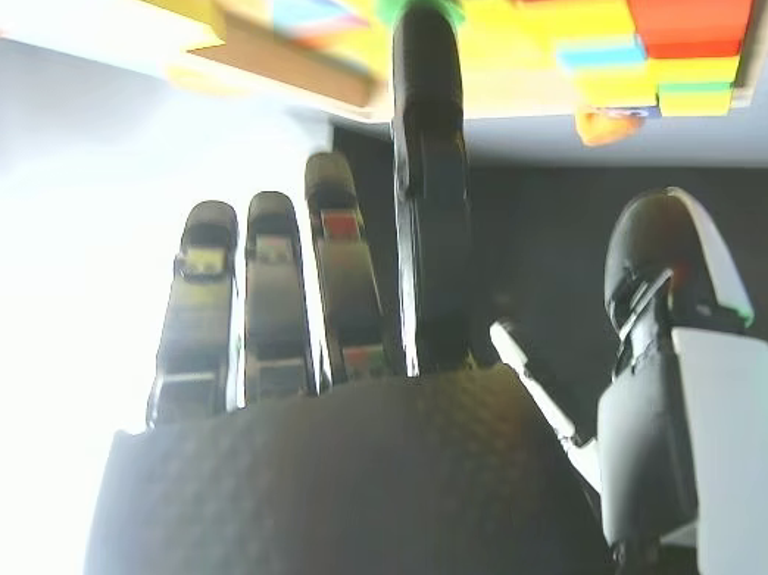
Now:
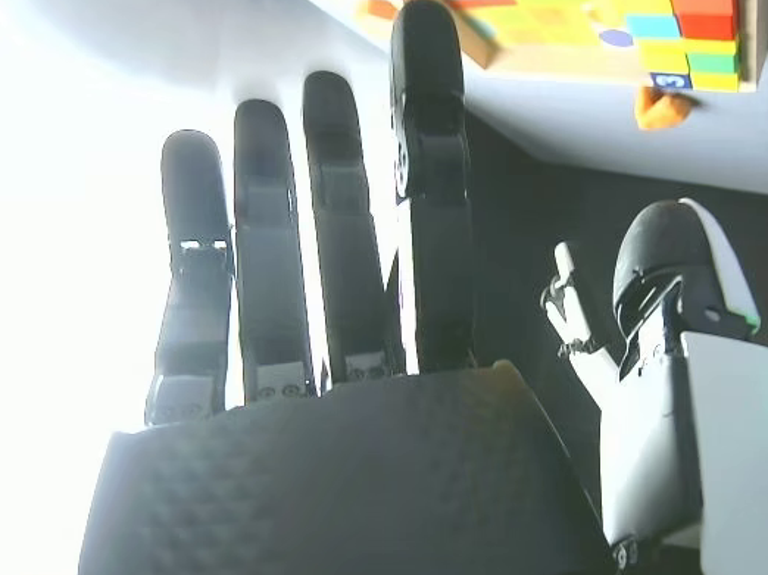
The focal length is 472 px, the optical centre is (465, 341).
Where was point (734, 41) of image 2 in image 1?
[738, 55]
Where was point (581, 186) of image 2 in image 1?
[522, 186]
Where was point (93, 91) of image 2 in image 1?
out of view
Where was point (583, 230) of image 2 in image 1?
[533, 237]
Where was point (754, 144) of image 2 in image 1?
[726, 131]
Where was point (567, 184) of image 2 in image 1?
[505, 188]
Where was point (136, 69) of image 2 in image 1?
out of view
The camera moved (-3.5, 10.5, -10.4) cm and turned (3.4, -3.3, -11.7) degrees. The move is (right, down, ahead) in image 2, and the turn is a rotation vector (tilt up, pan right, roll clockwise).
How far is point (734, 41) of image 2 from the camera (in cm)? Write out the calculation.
In image 1: (738, 55)
Lens distortion: too large to triangulate
Depth by eye ≈ 25.2 cm
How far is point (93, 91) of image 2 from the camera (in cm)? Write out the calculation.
In image 1: out of view, so can't triangulate
Depth by eye ≈ 38.1 cm
